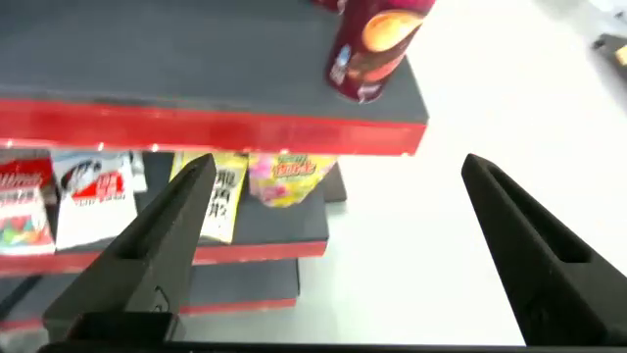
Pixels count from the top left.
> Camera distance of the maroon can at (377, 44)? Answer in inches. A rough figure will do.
~10 inches.
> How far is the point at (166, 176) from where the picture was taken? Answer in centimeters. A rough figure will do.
~66 centimeters.
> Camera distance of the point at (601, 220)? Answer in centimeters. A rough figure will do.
~155 centimeters.
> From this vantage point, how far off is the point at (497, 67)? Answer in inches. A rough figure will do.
~72 inches.
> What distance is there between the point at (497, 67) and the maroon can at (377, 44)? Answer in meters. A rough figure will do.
~1.93 meters.
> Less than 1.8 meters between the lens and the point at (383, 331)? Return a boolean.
True
